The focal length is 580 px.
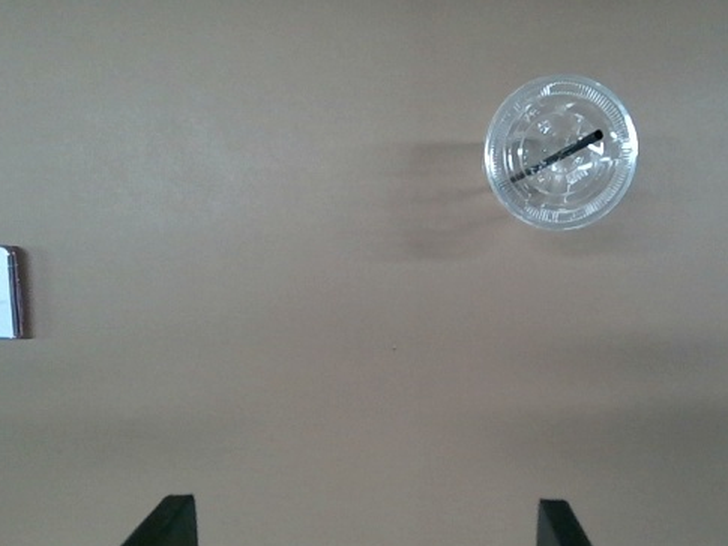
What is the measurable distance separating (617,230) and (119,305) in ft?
1.520

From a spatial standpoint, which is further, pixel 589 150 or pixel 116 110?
pixel 116 110

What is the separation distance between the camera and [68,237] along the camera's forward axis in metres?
0.561

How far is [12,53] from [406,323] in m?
0.426

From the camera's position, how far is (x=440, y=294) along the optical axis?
52.6cm

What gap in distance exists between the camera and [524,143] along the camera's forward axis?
376mm

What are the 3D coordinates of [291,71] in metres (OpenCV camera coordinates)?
(-0.062, -0.176, 0.523)

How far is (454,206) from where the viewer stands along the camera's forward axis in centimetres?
51.8

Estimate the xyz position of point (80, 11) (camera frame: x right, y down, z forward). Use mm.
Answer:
(-248, -229, 541)

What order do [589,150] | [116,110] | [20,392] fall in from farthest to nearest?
1. [20,392]
2. [116,110]
3. [589,150]

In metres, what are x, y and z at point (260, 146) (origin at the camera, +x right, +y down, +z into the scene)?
(-0.091, -0.112, 0.533)

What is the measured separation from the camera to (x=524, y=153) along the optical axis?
0.380m

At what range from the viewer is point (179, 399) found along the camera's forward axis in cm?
56.4

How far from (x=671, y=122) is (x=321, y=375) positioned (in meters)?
0.386

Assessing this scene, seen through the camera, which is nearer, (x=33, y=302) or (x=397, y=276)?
(x=397, y=276)

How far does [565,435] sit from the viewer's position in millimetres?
525

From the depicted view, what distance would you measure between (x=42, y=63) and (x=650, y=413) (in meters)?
0.637

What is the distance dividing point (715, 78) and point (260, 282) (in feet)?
1.441

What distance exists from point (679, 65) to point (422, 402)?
374 millimetres

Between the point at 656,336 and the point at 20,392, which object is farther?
the point at 20,392

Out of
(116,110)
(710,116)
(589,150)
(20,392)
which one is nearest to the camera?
(589,150)

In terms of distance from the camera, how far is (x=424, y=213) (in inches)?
20.53

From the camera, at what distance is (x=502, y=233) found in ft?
1.690
